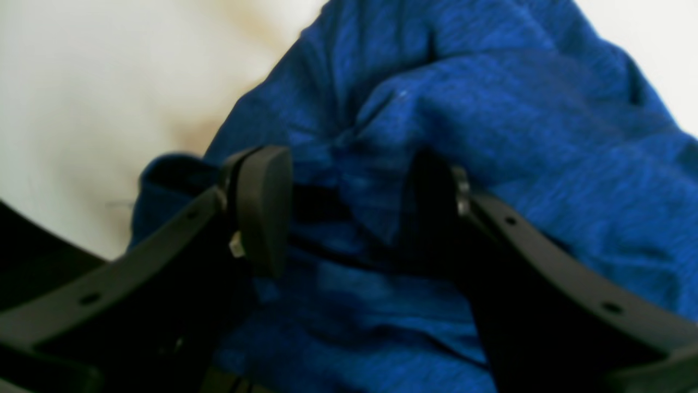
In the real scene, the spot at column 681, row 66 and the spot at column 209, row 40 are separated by 21.3 cm, point to point.
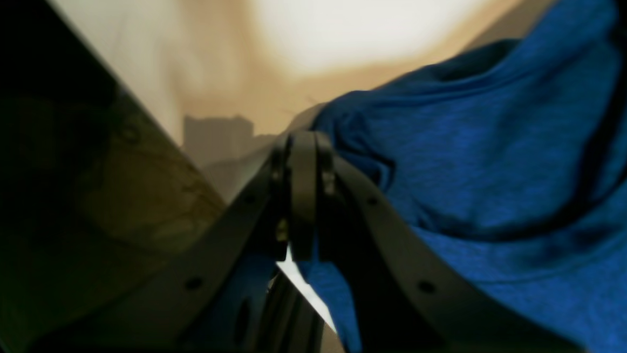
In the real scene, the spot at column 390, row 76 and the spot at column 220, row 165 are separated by 10.7 cm, point to point.
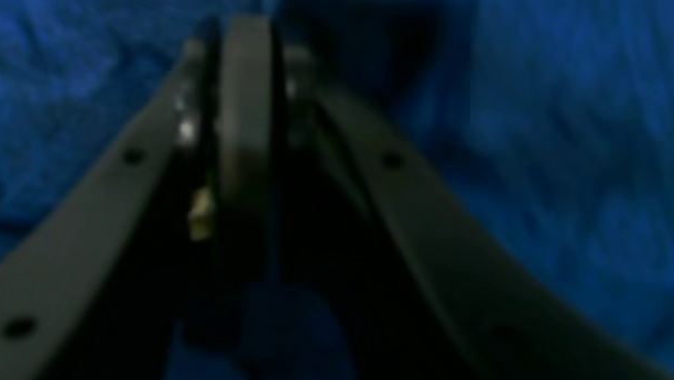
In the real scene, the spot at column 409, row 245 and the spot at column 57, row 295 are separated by 3.8 cm, point to point.
